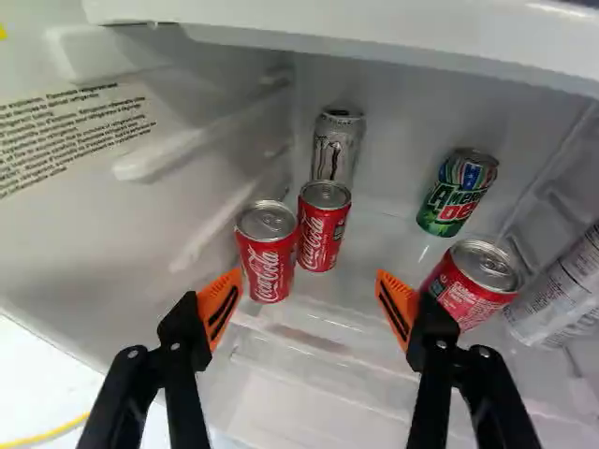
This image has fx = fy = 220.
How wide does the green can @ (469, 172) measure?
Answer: 2.4 in
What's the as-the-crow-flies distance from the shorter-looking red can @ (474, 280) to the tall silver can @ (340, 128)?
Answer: 8.3 in
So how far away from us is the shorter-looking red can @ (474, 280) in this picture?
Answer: 6.7 in
